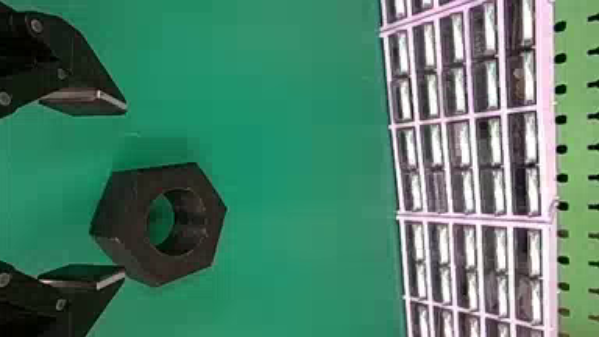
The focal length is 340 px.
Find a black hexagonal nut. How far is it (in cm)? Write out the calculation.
Position in the image: (156, 264)
Endpoints: (93, 234), (224, 218)
Apparent span = √((224 − 93)² + (234 − 218)²) = 132 px
True span ≈ 9.9 cm
Depth = focal length × true span / apparent span = 340 × 9.9 / 132 = 25.5 cm
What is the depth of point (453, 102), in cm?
52.8
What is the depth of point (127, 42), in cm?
27.2
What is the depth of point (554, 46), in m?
0.547
